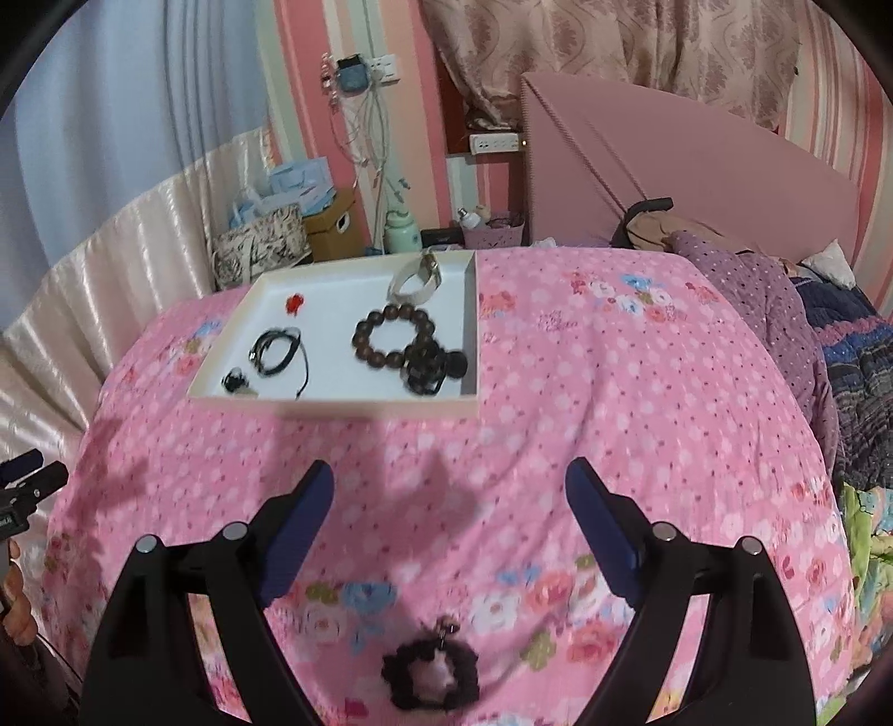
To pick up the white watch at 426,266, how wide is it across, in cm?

Maybe 7.3 cm.

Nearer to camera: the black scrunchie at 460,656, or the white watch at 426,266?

Closer: the black scrunchie

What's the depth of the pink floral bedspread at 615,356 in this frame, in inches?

12.7 in, roughly.

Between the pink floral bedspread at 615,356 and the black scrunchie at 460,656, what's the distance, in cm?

30.0 cm

